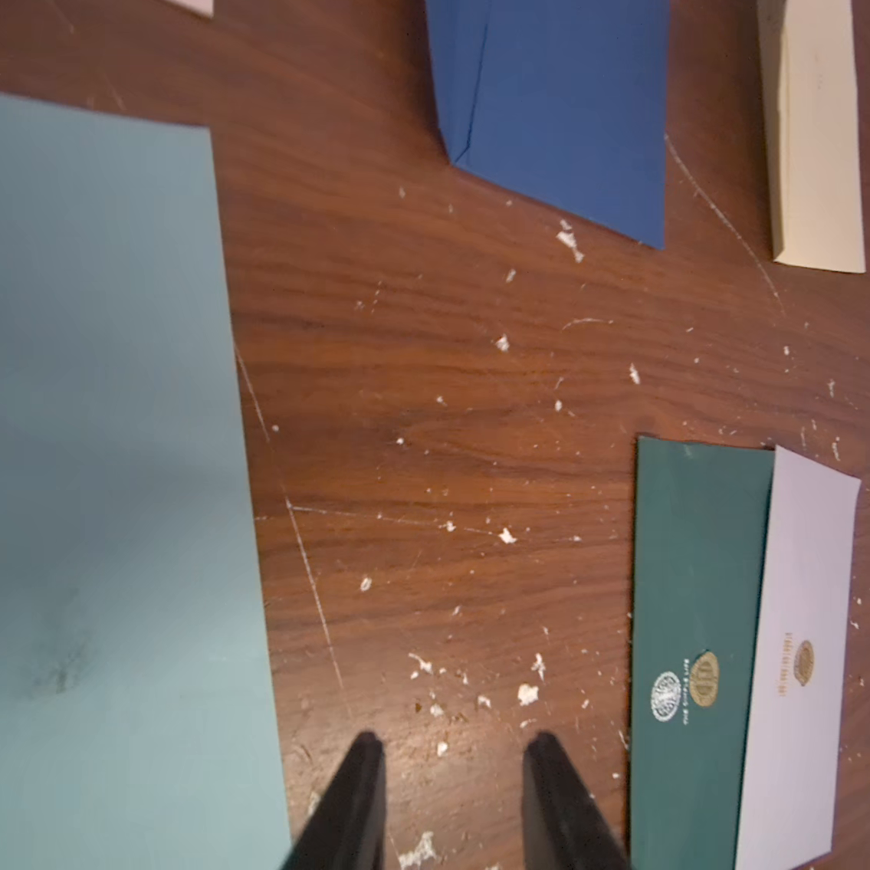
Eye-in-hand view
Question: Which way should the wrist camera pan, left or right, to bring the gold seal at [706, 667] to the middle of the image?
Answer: right

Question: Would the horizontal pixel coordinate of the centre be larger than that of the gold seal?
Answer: no

